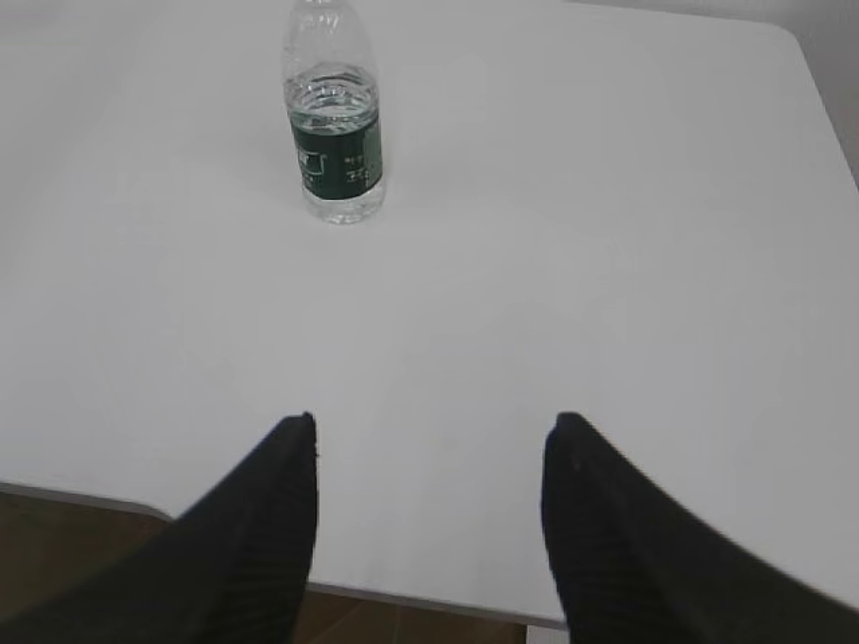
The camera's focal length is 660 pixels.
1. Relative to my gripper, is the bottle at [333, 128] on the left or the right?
Left.
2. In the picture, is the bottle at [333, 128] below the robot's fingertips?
No.
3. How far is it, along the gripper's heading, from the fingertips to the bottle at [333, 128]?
12.3 inches.
